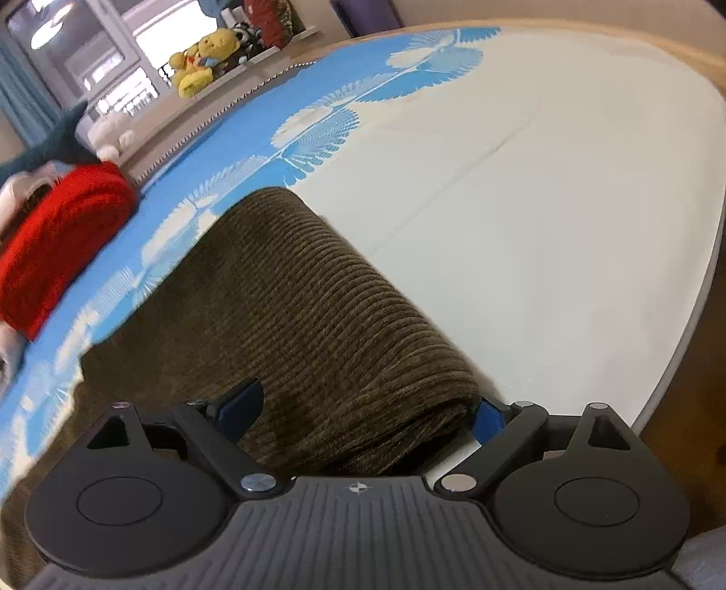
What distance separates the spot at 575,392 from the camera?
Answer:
14 cm
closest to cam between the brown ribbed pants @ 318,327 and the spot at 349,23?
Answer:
The brown ribbed pants @ 318,327
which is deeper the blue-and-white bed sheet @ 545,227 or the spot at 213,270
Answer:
The spot at 213,270
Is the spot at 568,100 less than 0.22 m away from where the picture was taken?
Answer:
No
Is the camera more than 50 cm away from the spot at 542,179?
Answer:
No
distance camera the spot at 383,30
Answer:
101 cm
